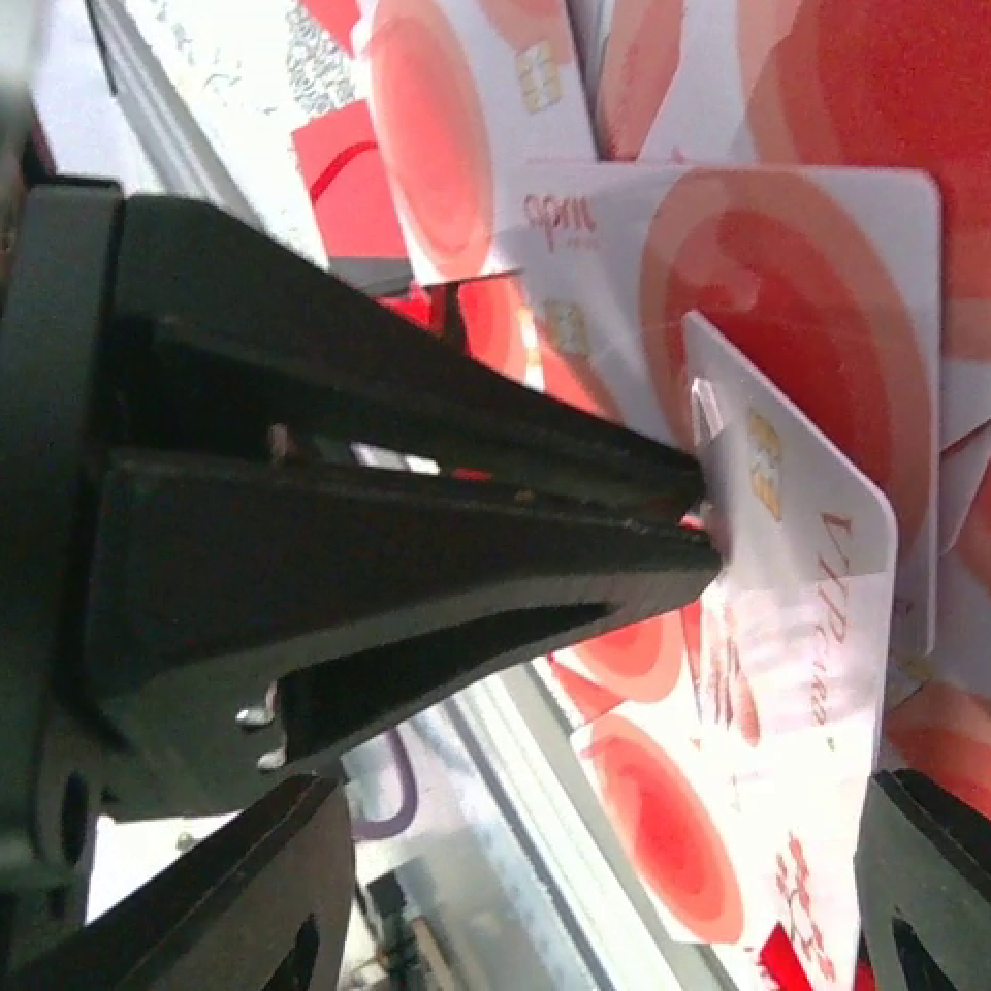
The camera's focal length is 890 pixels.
- Locate a held card and estimate the distance from the camera (cm).
- <804, 620>, 11.3 cm
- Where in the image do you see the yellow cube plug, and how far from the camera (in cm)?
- I can't find the yellow cube plug in this picture.
